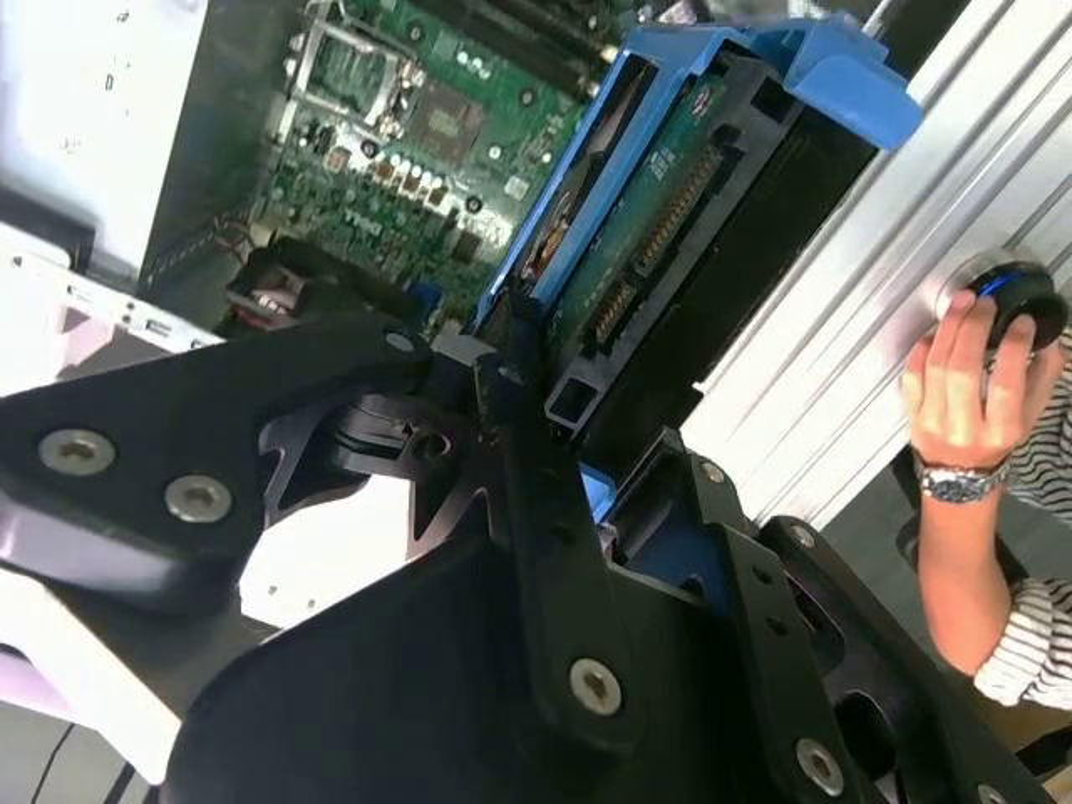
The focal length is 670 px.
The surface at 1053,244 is 0 mm above the work surface.
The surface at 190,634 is 421 mm above the work surface.
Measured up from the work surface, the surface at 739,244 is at 352 mm.
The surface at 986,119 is 0 mm above the work surface.
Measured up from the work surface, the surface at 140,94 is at 160 mm.
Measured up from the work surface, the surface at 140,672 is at 426 mm.
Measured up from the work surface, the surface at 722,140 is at 347 mm.
